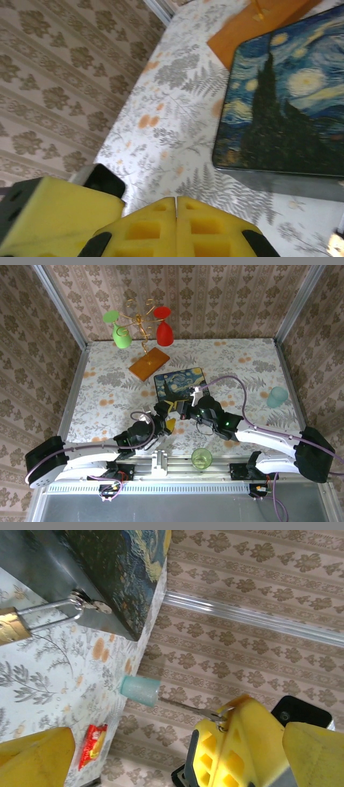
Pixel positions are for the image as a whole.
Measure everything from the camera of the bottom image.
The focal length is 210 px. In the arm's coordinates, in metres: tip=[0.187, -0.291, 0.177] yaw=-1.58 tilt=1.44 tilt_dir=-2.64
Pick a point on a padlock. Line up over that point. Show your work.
Padlock: pixel (9, 625)
Going straight down, the gripper lands at: (178, 735)
Gap right in the image: about 0.031 m (measured parallel to the ground, though from here the point appears left of the landing spot)
Gap up in the image: about -0.058 m (measured parallel to the ground, though from here the point appears above the landing spot)
Image right, in the arm's axes = (cos(yaw), sin(yaw)) = (cos(-1.58), sin(-1.58)) = (-0.009, -1.000)
Image up, in the arm's axes = (-sin(yaw), cos(yaw)) = (1.000, -0.009)
Move = gap right * image right + gap up * image up = 0.031 * (-0.009, -1.000) + (-0.058) * (1.000, -0.009) = (-0.058, -0.030) m
Goal = tip + move = (0.187, -0.291) + (-0.058, -0.030) = (0.129, -0.321) m
Length of the move = sqrt((-0.058)^2 + (-0.030)^2) = 0.065 m
Lined up to begin with (within 0.02 m)? 0.065 >= 0.02, so no
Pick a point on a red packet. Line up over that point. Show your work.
Red packet: pixel (92, 744)
Going straight down, the gripper lands at: (178, 735)
Gap right in the image: about -0.154 m
Gap up in the image: about -0.335 m
Image right, in the arm's axes = (cos(yaw), sin(yaw)) = (cos(-1.58), sin(-1.58)) = (-0.009, -1.000)
Image up, in the arm's axes = (-sin(yaw), cos(yaw)) = (1.000, -0.009)
Move = gap right * image right + gap up * image up = -0.154 * (-0.009, -1.000) + (-0.335) * (1.000, -0.009) = (-0.334, 0.157) m
Goal = tip + move = (0.187, -0.291) + (-0.334, 0.157) = (-0.147, -0.134) m
Length of the move = sqrt((-0.334)^2 + 0.157^2) = 0.369 m
Lined up to begin with (within 0.02 m)? 0.369 >= 0.02, so no
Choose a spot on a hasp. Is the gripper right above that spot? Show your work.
Hasp: pixel (89, 602)
Going straight down, the gripper lands at: (178, 735)
Gap right in the image: about 0.067 m (measured parallel to the ground, though from here the point appears left of the landing spot)
Gap up in the image: about -0.072 m (measured parallel to the ground, though from here the point appears above the landing spot)
Image right, in the arm's axes = (cos(yaw), sin(yaw)) = (cos(-1.58), sin(-1.58)) = (-0.009, -1.000)
Image up, in the arm's axes = (-sin(yaw), cos(yaw)) = (1.000, -0.009)
Move = gap right * image right + gap up * image up = 0.067 * (-0.009, -1.000) + (-0.072) * (1.000, -0.009) = (-0.073, -0.066) m
Goal = tip + move = (0.187, -0.291) + (-0.073, -0.066) = (0.114, -0.357) m
Length of the move = sqrt((-0.073)^2 + (-0.066)^2) = 0.098 m
Lined up (within 0.02 m)? 0.098 >= 0.02, so no
